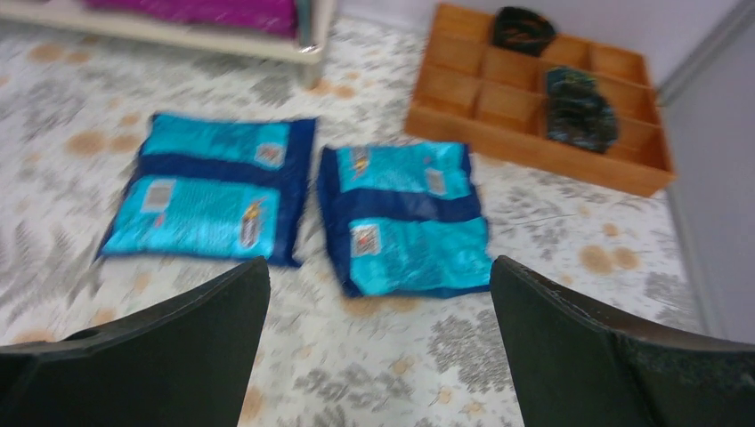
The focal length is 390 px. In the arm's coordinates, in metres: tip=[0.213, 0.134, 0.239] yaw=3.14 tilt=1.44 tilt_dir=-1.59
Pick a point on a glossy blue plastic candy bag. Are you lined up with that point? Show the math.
Glossy blue plastic candy bag: at (404, 221)
Going straight down, the gripper lands at: (348, 375)
Error right in the picture ~ 0.051 m
Error up in the picture ~ 0.145 m
Picture right, in the arm's axes = (cos(yaw), sin(yaw)) = (cos(3.14), sin(3.14)) = (-1.000, 0.002)
Picture up, in the arm's axes = (-sin(yaw), cos(yaw)) = (-0.002, -1.000)
Move = error right * picture right + error up * picture up = 0.051 * (-1.000, 0.002) + 0.145 * (-0.002, -1.000) = (-0.051, -0.145) m
Goal = tip + move = (0.213, 0.134) + (-0.051, -0.145) = (0.162, -0.011) m
Length of the move = sqrt((-0.051)**2 + (-0.145)**2) = 0.154 m
Lined up (within 0.02 m)? 0.154 >= 0.02, so no
